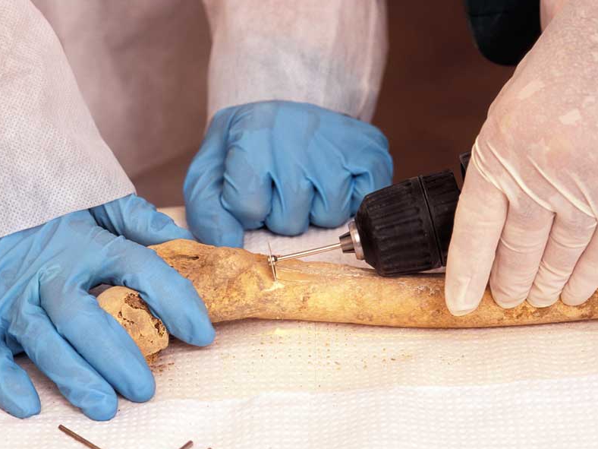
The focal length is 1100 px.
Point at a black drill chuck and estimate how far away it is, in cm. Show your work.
Location: (407, 225)
Endpoints: (359, 257), (457, 184)
Apparent size = √((457 − 359)² + (257 − 184)²) = 122 px
Physical size ≈ 5.8 cm
Depth = focal length × physical size / apparent size = 1100 × 5.8 / 122 = 52.3 cm
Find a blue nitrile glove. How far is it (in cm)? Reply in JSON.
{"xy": [63, 307], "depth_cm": 51.6}
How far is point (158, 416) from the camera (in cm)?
50.1
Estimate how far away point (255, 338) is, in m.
0.55
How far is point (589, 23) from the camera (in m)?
0.49
